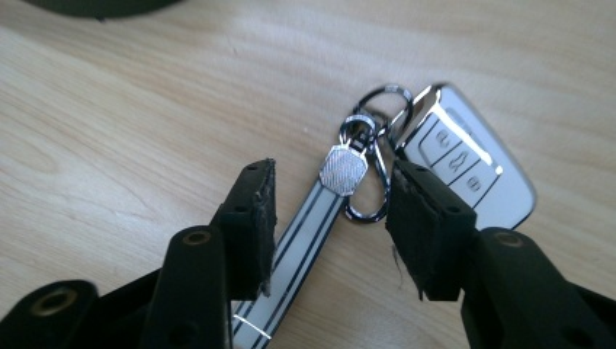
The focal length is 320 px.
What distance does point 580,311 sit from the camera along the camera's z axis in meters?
0.050

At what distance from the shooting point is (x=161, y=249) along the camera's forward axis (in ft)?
0.449

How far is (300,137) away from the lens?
14.0 centimetres

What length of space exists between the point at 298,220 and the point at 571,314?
0.087 meters

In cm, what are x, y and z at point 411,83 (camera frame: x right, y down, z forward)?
(4.7, -4.1, 14.2)

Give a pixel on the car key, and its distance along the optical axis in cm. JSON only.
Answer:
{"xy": [465, 165], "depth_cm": 12.5}

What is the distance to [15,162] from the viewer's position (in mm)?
136

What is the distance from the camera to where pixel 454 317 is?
0.459 feet

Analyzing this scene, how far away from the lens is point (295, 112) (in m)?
0.140

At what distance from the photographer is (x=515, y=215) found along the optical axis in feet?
0.417

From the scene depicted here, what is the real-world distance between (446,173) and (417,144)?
16 mm

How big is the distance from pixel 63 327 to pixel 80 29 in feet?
0.457

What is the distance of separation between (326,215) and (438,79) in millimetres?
81

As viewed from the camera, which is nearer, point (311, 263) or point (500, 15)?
point (311, 263)

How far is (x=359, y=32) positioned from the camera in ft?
0.466

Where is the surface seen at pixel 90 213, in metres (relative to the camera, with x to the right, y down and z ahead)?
(-0.094, 0.017, 0.136)
